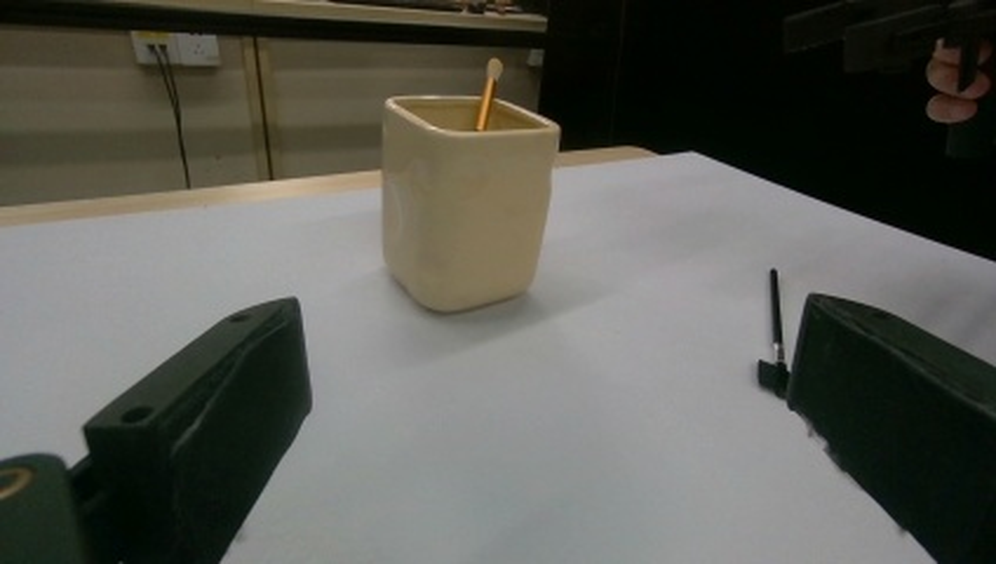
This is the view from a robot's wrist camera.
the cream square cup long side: 13.6 centimetres
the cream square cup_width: 9.7 centimetres
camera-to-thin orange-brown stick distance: 31.8 centimetres
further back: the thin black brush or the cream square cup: the thin black brush
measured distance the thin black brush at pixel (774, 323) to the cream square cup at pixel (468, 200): 22.2 centimetres
